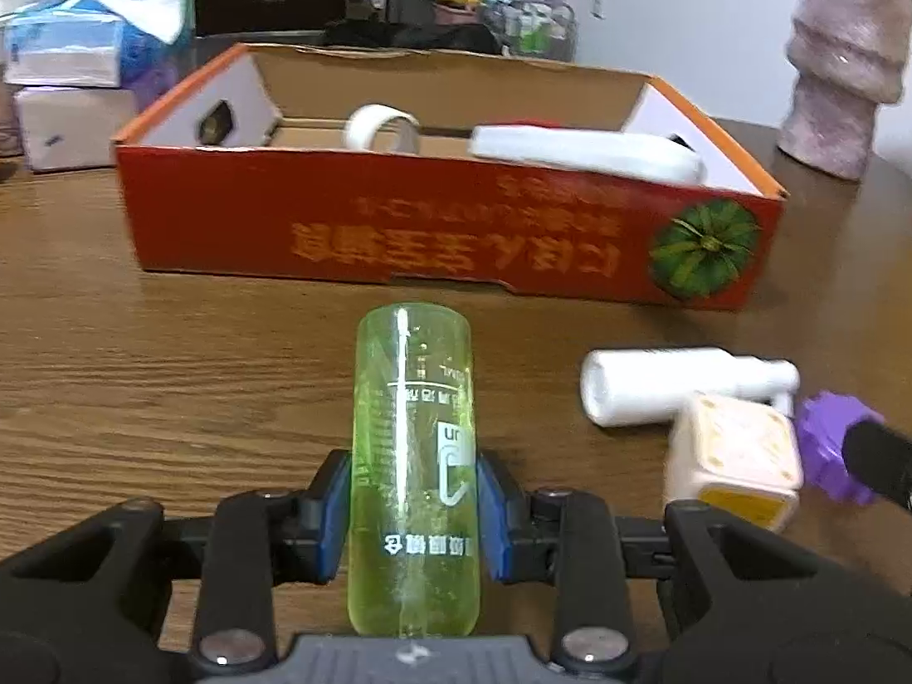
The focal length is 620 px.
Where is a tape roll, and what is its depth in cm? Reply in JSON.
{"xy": [381, 120], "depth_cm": 37.9}
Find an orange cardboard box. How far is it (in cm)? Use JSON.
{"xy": [445, 246], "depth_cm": 28.6}
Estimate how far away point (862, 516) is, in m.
0.19
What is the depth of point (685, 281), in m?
0.29
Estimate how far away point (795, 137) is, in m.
0.54
